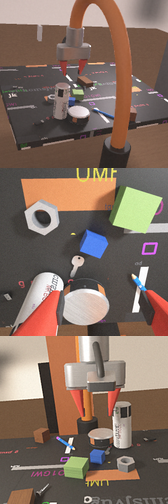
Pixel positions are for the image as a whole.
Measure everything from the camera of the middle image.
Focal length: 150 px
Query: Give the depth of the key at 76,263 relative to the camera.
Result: 0.241 metres.
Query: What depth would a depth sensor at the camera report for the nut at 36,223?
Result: 0.198 metres.
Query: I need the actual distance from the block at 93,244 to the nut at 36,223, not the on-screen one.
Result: 0.082 metres.
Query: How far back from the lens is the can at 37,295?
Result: 0.198 metres.
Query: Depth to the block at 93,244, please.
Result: 0.201 metres.
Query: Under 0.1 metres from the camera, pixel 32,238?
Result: No.
